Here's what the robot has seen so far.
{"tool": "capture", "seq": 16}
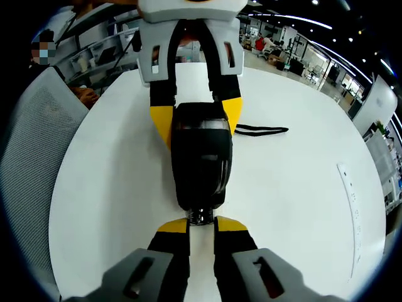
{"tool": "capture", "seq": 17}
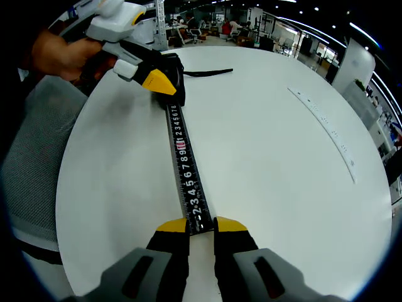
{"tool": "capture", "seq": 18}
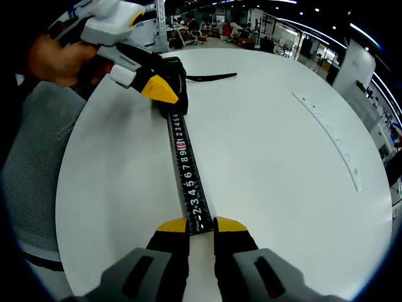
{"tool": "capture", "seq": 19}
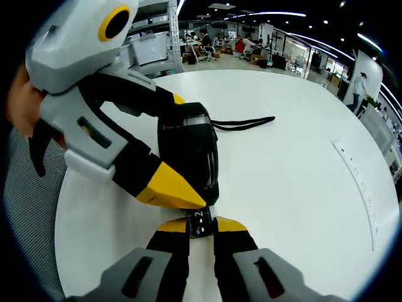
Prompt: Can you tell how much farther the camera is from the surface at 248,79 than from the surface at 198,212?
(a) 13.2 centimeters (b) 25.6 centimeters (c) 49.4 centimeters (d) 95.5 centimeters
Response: b

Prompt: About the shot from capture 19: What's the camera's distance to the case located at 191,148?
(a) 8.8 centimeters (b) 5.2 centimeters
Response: a

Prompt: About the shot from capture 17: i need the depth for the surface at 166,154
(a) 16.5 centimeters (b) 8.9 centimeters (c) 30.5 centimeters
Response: a

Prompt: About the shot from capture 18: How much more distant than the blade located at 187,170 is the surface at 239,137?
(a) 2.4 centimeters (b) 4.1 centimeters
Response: b

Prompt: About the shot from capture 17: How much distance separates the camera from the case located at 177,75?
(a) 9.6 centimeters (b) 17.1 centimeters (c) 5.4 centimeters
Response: b

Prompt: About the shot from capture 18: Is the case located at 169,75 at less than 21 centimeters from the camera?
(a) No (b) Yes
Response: b

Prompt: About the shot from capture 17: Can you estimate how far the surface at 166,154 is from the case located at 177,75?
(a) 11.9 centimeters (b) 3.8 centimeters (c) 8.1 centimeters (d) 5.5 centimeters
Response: a

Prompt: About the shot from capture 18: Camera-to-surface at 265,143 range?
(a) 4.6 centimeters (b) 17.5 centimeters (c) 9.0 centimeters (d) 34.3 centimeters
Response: b

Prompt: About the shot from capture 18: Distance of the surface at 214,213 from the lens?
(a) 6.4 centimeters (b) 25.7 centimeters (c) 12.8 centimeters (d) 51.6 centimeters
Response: c

